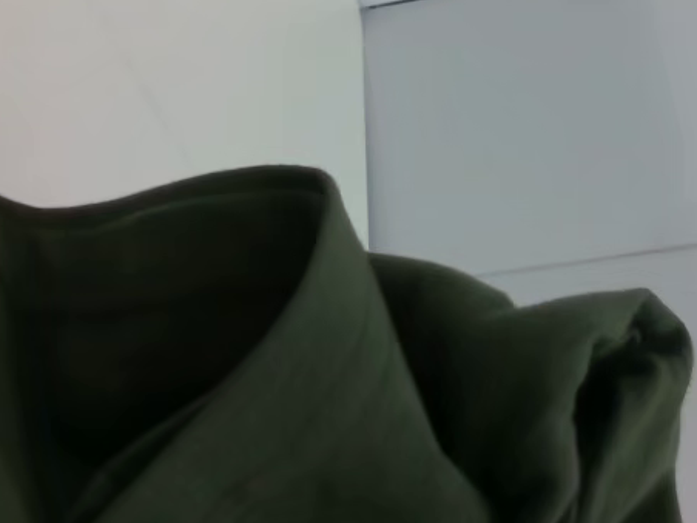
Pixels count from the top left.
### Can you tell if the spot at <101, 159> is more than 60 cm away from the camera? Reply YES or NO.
NO

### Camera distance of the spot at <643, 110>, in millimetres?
943 mm

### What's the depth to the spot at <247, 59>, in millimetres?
558 mm

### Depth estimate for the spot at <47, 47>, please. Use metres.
0.303 m

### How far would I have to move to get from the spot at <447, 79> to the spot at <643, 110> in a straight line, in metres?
0.209 m

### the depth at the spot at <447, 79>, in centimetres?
102.0 cm

